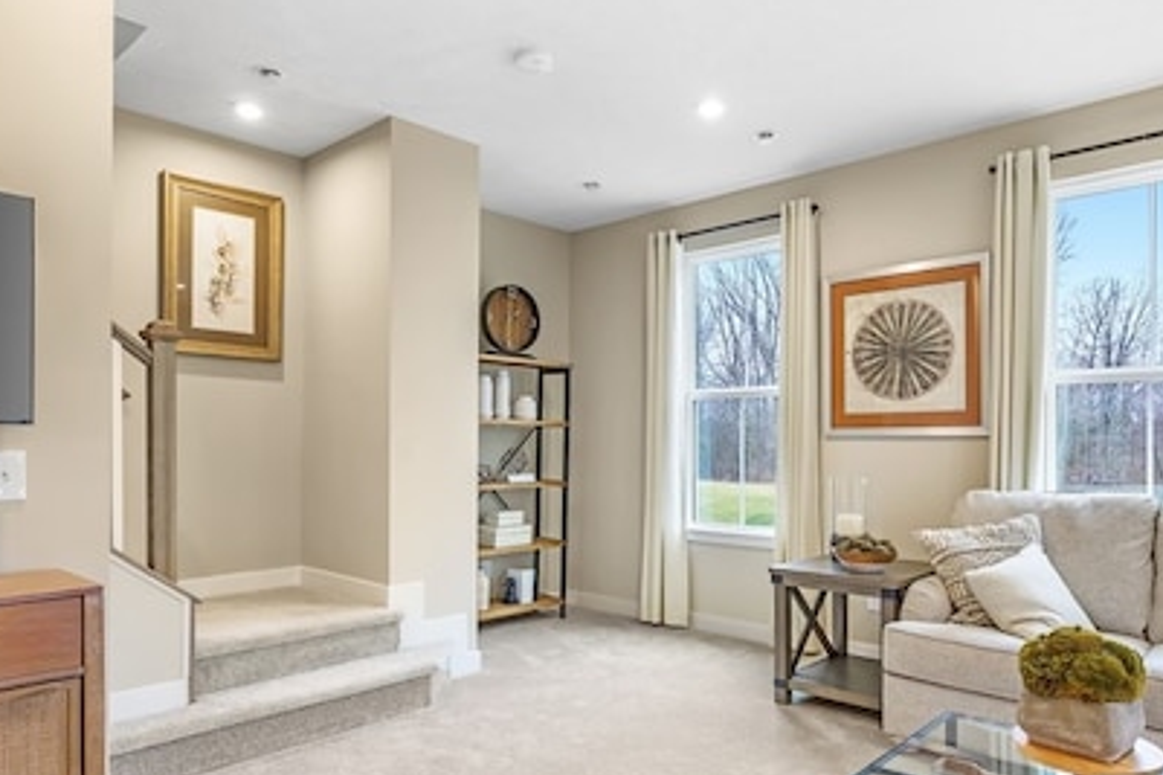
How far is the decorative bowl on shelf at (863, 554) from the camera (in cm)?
382.8
